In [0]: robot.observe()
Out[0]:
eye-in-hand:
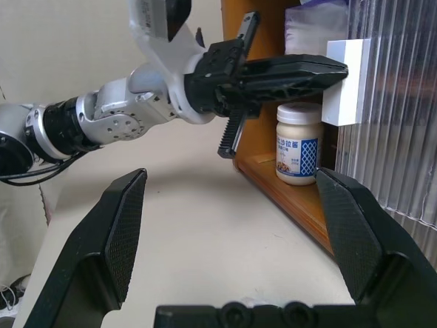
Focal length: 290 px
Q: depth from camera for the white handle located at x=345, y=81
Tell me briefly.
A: It's 18.9 centimeters away.
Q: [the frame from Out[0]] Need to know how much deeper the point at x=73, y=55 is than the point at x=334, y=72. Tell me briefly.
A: The point at x=73, y=55 is farther by 64.2 centimeters.
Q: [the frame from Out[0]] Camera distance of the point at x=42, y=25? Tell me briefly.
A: The depth is 78.6 centimeters.
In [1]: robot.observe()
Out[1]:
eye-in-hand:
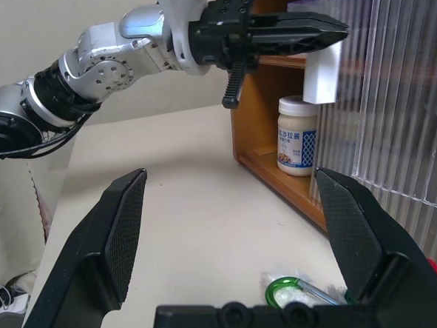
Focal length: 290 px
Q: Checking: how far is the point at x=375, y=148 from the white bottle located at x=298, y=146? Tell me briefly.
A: Approximately 13.4 centimeters.
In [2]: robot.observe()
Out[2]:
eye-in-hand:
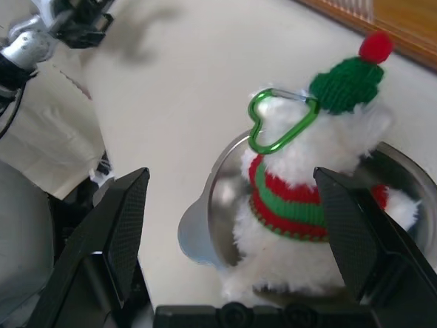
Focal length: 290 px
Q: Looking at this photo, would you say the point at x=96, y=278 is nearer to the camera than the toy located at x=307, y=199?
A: Yes.
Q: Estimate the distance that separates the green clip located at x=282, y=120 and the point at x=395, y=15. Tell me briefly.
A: That's roughly 18.1 centimeters.
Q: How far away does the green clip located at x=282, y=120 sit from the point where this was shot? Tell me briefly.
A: I'd say 14.8 centimeters.
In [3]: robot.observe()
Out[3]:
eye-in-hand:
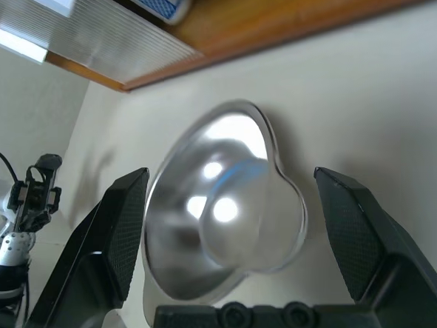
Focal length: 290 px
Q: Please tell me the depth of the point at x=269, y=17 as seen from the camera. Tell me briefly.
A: Maybe 20.4 centimeters.
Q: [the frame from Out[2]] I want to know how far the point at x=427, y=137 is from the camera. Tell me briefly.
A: Roughly 20.9 centimeters.
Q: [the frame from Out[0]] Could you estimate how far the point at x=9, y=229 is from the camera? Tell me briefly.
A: Maybe 95.0 centimeters.
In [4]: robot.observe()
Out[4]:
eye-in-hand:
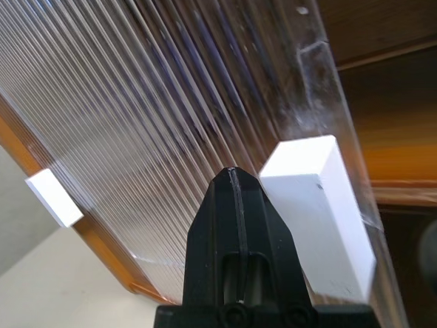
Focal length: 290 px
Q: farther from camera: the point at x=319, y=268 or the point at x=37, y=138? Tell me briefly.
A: I think the point at x=37, y=138.
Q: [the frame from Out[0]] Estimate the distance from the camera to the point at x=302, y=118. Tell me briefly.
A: 31.3 centimeters.
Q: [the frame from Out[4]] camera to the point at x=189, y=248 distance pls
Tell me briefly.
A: Depth: 7.6 centimeters.
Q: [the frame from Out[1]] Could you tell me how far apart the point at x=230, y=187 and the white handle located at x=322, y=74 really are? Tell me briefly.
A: It comes to 20.2 centimeters.
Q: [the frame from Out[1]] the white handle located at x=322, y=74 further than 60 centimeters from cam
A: No.
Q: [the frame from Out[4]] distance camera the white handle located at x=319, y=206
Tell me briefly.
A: Roughly 8.9 centimeters from the viewpoint.
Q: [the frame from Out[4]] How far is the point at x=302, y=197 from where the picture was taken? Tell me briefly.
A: It's 9.0 centimeters away.
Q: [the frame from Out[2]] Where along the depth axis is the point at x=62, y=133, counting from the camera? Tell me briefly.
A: I'd estimate 111.5 centimeters.
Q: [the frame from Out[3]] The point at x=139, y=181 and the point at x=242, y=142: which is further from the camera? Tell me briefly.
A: That would be the point at x=242, y=142.
